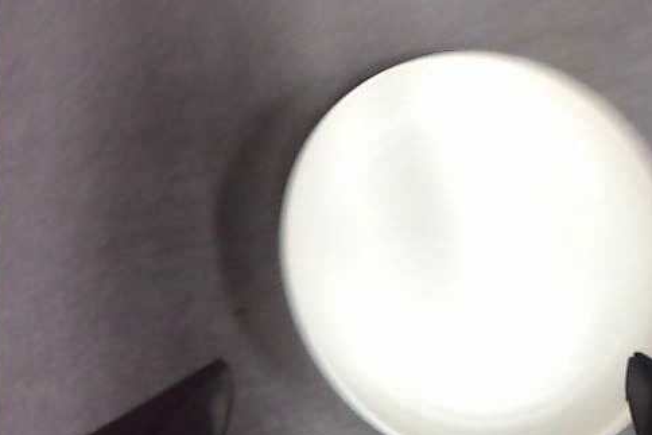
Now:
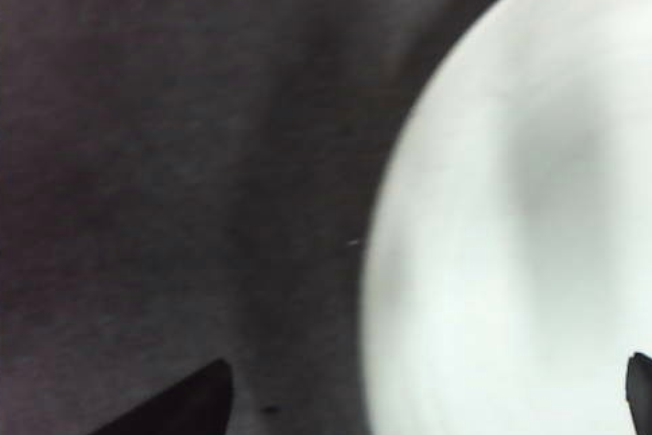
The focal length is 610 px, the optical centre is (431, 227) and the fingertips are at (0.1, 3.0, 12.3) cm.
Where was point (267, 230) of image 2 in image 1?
[236, 217]
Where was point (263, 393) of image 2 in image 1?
[236, 300]
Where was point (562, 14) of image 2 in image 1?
[390, 97]
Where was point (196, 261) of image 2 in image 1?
[198, 232]
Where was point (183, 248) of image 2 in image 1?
[192, 225]
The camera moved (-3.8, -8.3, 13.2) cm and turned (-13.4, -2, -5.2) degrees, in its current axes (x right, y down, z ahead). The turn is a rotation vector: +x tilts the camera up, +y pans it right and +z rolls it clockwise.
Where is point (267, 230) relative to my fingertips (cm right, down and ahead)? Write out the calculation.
Match in image 1: (236, 217)
Lens distortion: small
With the camera's turn undone = (236, 217) rotated by (13.4, 2, 5.2) degrees = (261, 55)
Shift in y = 55 − 230 = -175 px
Pixels from centre = 55 − 227 = -172 px
Depth = (focal length × move down − pixels from centre × move ahead) ÷ shift = (610 × (-8.3) − (-172) × 13.2) ÷ (-175) = (-5063 − (-2270.4)) ÷ (-175) = -2792.6 ÷ (-175) = 16.0 cm
Right of the camera = (x − centre x) × depth ÷ focal length = (267 − 431) × 16.0 ÷ 610 = -4.3 cm
Down from the camera = (y − centre y) × depth ÷ focal length = (230 − 227) × 16.0 ÷ 610 = 0.1 cm
Offset = (right, down, depth) − fingertips = (-4.3, 0.1, 16.0) − (0.1, 3.0, 12.3) = (-4.4, -2.9, 3.7) cm
Between the fingers? no
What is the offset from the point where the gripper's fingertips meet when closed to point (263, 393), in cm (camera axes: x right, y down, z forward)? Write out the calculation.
Match in image 1: (236, 300)
Lens distortion: small
With the camera's turn undone = (236, 300) rotated by (13.4, 2, 5.2) degrees = (259, 140)
Shift in y = 140 − 393 = -253 px
Pixels from centre = 140 − 227 = -87 px
Depth = (focal length × move down − pixels from centre × move ahead) ÷ shift = (610 × (-8.3) − (-87) × 13.2) ÷ (-253) = (-5063 − (-1148.4)) ÷ (-253) = -3914.6 ÷ (-253) = 15.5 cm
Right of the camera = (x − centre x) × depth ÷ focal length = (263 − 431) × 15.5 ÷ 610 = -4.3 cm
Down from the camera = (y − centre y) × depth ÷ focal length = (393 − 227) × 15.5 ÷ 610 = 4.2 cm
Offset = (right, down, depth) − fingertips = (-4.3, 4.2, 15.5) − (0.1, 3.0, 12.3) = (-4.4, 1.2, 3.2) cm
Between the fingers? no
